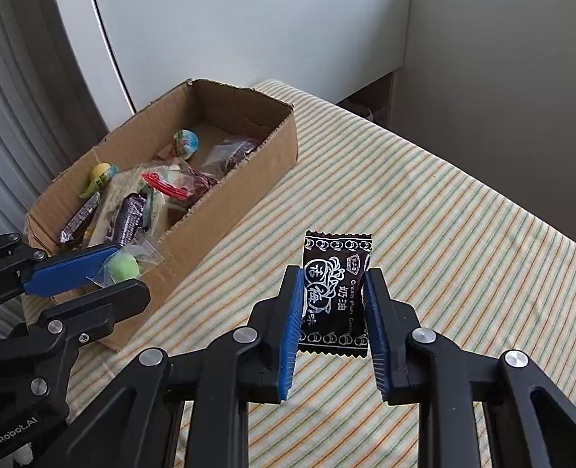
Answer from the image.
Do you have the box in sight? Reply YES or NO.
YES
